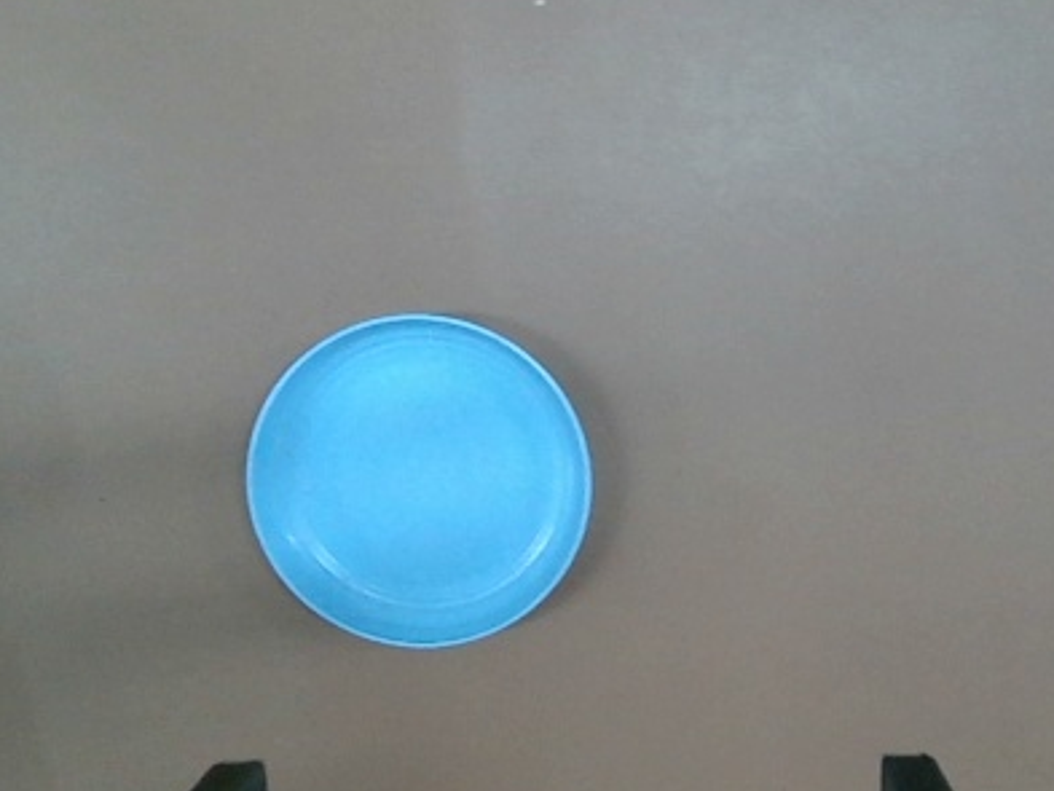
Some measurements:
What depth does the camera see the light-blue plate at (meters)? Number only.
0.610
Quick one: is the light-blue plate under 0.086 m wide?
No
